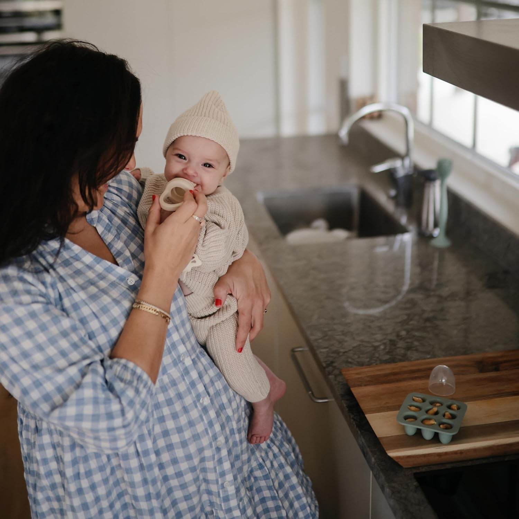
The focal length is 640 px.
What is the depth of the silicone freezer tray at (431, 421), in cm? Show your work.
Edges: (399, 410), (460, 425)
Actual size across the line of sight ≈ 11.5 cm
Size in the image = √((460 − 399)² + (425 − 410)²) = 63 px
Depth = focal length × actual size ÷ size in the image = 640 × 11.5 ÷ 63 = 116.8 cm
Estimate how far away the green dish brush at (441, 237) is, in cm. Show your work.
Edges: (443, 158), (440, 248)
Actual size across the line of sight ≈ 29.0 cm
Size in the image = √((443 − 440)² + (248 − 158)²) = 90 px
Depth = focal length × actual size ÷ size in the image = 640 × 29.0 ÷ 90 = 206.2 cm
